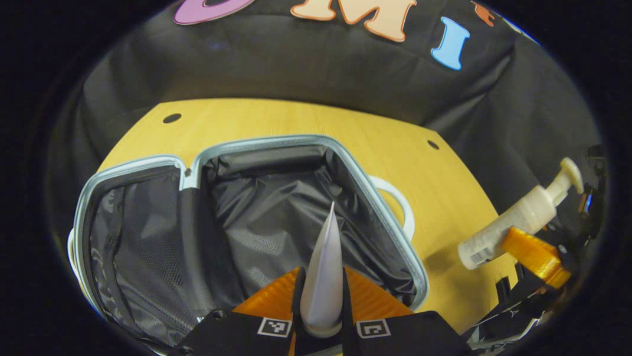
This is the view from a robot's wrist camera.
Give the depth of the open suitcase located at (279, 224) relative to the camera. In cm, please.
24.1 centimetres.
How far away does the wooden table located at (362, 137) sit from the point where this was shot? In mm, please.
489 millimetres.
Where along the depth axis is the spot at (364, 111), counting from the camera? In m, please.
0.597 metres.
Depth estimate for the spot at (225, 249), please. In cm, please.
18.7 centimetres.
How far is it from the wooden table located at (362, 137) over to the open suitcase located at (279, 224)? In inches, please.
14.2 inches.
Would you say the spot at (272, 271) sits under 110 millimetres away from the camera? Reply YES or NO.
NO.
